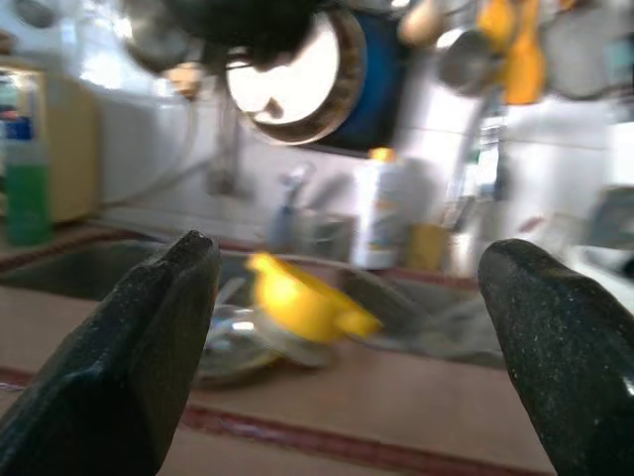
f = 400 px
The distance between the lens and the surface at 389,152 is 70.7 centimetres.
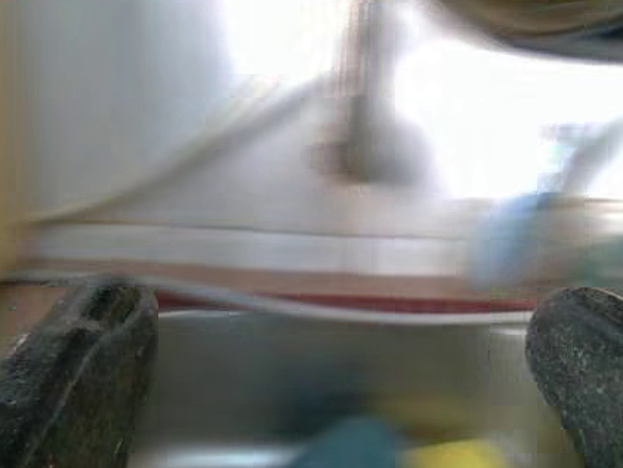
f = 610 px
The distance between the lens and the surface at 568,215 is 48.9 centimetres.
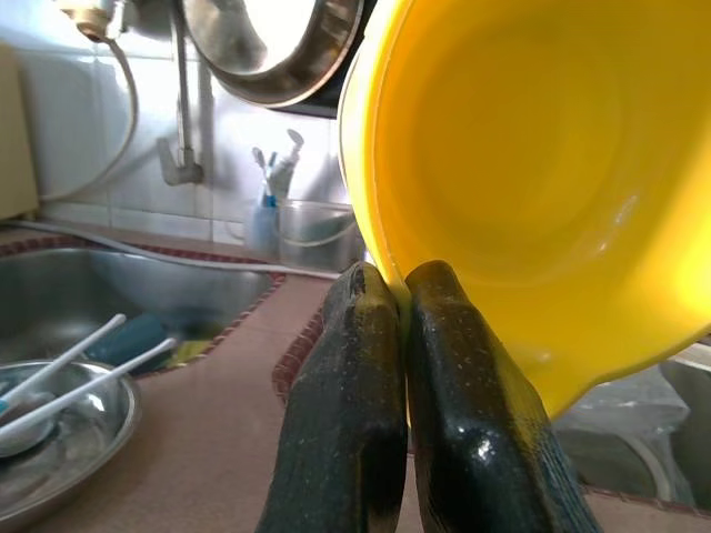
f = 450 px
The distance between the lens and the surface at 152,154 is 69.0 centimetres.
